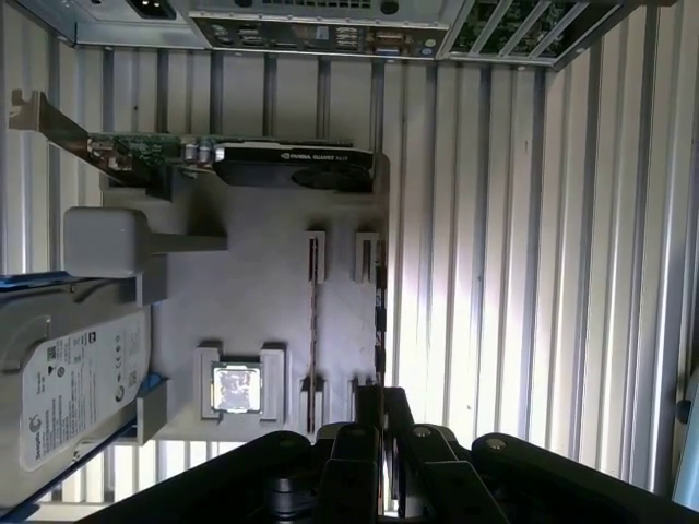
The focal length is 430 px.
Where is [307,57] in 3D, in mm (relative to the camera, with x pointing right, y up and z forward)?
(-31, 150, 307)

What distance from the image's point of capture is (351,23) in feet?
0.824

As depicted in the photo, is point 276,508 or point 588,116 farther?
point 588,116

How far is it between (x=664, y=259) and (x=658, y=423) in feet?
0.413

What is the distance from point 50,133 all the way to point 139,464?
0.251 meters

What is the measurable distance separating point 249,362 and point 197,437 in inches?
2.90

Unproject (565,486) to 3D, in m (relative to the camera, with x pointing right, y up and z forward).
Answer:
(0.046, -0.047, 0.092)

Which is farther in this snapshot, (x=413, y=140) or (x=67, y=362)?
(x=413, y=140)

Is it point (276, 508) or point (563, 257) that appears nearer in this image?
point (276, 508)

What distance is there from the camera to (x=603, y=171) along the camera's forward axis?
1.037 ft

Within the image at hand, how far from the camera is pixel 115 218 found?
0.173m

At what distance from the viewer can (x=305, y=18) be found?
25.1cm

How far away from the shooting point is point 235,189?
30.7 centimetres

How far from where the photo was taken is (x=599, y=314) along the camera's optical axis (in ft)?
1.058

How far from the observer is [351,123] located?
310 mm

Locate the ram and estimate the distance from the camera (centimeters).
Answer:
[314,328], 31.0 centimeters

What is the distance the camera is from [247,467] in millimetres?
97

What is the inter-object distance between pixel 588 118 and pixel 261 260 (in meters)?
0.260
